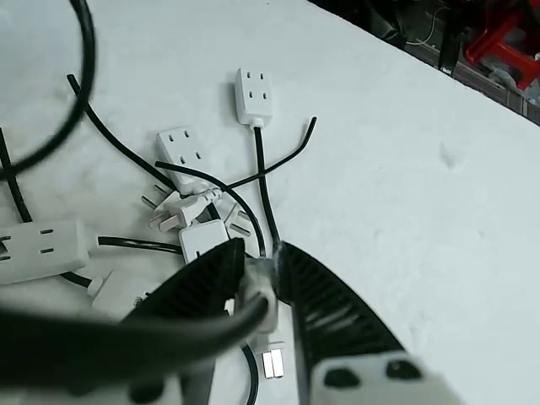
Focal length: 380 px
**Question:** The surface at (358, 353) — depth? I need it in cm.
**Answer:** It's 8.4 cm away.

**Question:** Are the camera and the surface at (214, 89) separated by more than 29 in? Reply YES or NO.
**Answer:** NO

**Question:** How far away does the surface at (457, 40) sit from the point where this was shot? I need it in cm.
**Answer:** Approximately 173.9 cm.

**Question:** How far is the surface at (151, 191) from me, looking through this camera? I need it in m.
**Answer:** I'd say 0.278 m.

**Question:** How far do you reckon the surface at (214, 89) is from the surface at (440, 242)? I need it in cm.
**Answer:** About 23.8 cm.

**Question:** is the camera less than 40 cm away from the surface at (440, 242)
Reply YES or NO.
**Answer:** YES

